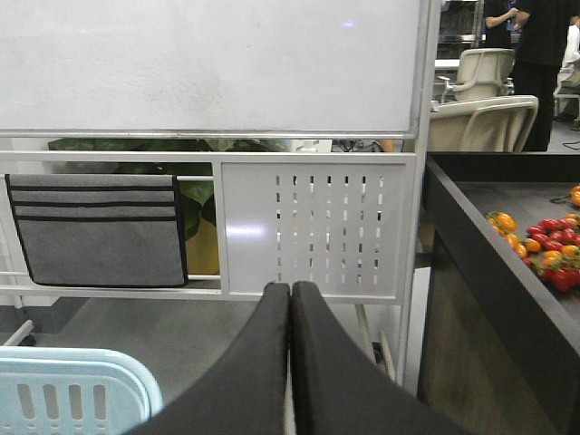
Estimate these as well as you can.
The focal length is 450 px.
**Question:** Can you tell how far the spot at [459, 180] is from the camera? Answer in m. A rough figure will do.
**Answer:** ~1.08 m.

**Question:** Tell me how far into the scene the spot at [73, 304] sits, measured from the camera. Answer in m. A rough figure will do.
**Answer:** ~1.75 m.

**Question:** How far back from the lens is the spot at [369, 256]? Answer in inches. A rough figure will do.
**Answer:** ~43 in.

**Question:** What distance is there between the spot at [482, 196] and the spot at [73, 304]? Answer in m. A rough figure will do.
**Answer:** ~1.52 m.

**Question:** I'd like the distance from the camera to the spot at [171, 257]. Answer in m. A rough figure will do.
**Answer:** ~1.10 m.

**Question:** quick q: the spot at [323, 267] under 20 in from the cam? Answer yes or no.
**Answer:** No.

